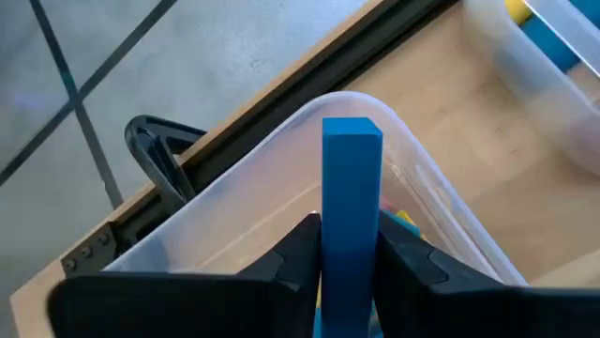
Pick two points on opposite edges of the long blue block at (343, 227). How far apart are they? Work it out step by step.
Actual size ≈ 1.4 cm
Endpoints: (322, 226), (378, 229)
Apparent size = √((378 − 322)² + (229 − 226)²) = 56 px
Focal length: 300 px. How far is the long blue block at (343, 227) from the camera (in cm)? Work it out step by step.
Depth = focal length × actual size / apparent size = 300 × 1.4 / 56 = 7.5 cm
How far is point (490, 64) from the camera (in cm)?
16.7
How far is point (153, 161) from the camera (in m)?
0.204
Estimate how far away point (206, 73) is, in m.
1.282
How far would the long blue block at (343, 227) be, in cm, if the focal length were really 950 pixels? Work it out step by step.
Depth = focal length × actual size / apparent size = 950 × 1.4 / 56 = 23.8 cm
